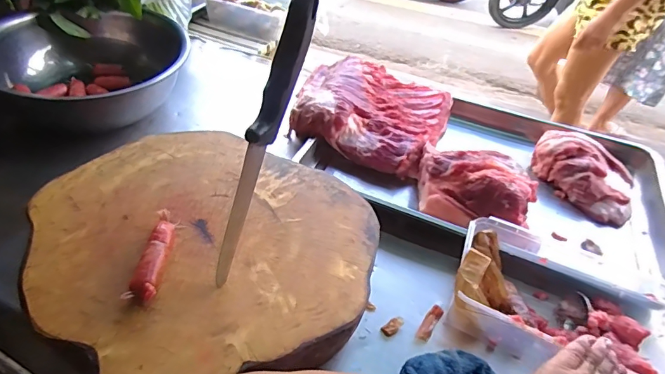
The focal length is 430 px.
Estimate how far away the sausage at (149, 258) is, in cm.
49.5
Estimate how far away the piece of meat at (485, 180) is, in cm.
69.4
